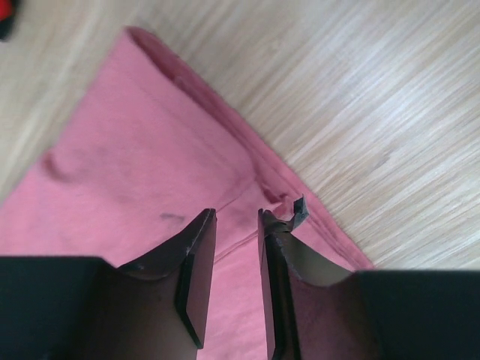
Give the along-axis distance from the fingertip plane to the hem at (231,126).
Roughly 5.5 centimetres.
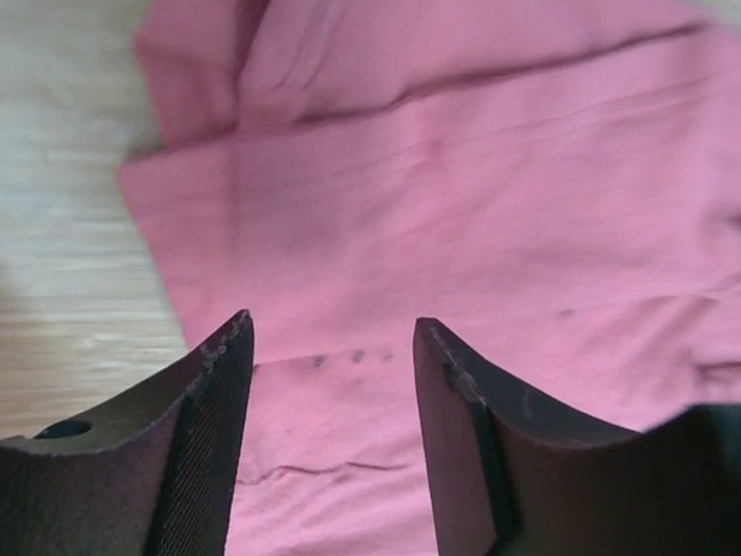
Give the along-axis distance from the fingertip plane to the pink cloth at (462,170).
Roughly 6.4 centimetres.
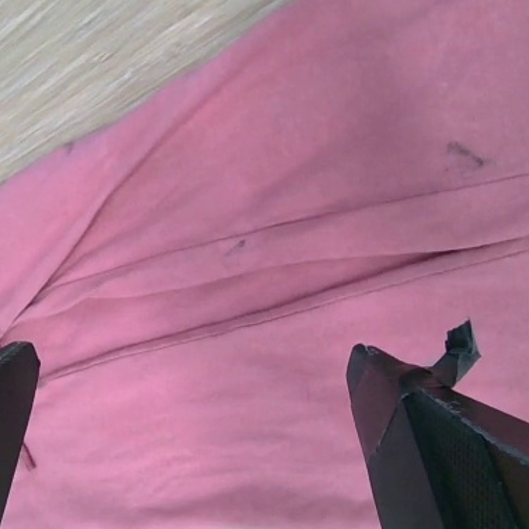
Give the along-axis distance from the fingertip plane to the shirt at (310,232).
Roughly 11.5 centimetres.
